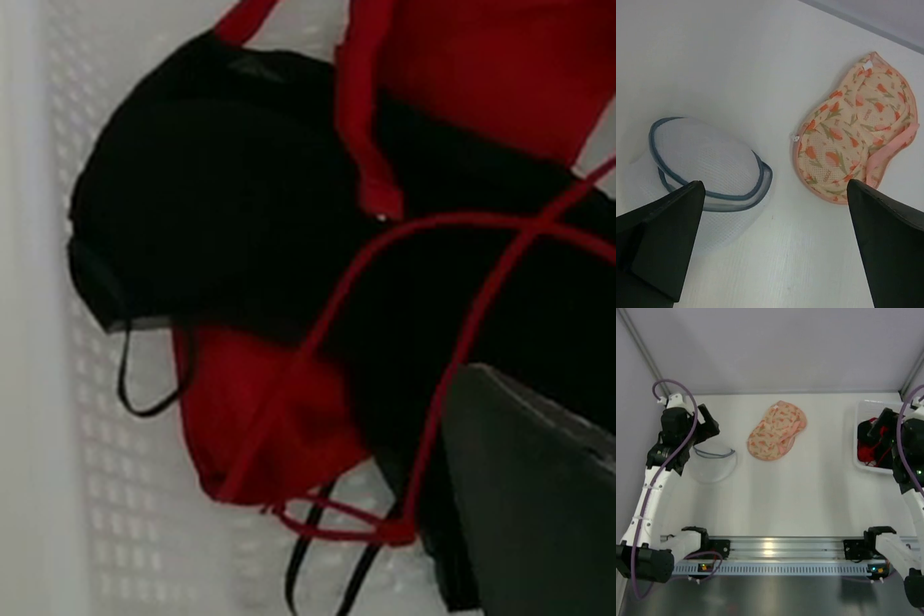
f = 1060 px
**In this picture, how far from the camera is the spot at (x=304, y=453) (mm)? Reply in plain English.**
Estimated at 402 mm.

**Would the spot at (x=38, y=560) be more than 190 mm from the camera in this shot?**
Yes

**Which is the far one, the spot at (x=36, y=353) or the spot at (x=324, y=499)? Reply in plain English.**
The spot at (x=324, y=499), I'd say.

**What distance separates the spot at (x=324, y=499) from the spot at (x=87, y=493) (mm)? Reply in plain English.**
Best guess: 105 mm.

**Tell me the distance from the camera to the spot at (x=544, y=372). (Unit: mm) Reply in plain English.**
386 mm from the camera.

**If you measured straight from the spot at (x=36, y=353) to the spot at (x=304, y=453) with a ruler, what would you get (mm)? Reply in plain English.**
About 113 mm, straight-line.

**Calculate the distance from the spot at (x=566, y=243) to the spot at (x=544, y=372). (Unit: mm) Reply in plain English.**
It comes to 49 mm.

